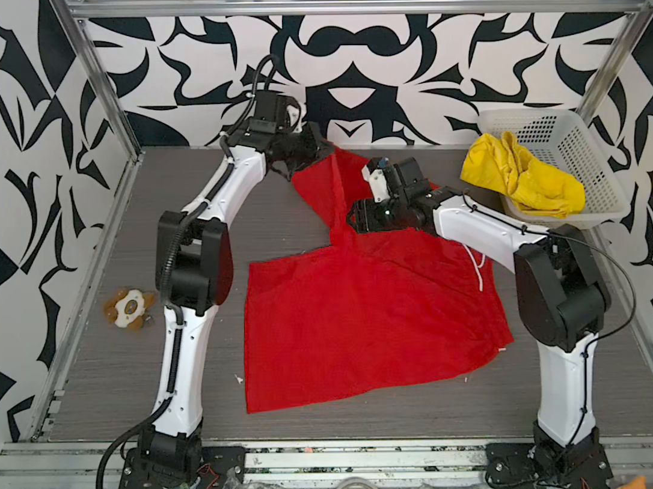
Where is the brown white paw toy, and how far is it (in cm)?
(130, 309), 90.5 cm
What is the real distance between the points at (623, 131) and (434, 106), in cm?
44.1
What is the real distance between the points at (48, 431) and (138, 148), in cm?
72.3
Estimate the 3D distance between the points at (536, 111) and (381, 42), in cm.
47.0
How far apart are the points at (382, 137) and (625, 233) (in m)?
0.625
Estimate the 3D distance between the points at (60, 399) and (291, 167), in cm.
61.7
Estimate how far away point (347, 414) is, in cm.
81.6
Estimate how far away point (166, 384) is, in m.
0.641
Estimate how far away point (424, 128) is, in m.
1.244
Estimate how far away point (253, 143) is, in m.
0.767
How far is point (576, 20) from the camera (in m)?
1.010
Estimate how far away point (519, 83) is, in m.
1.145
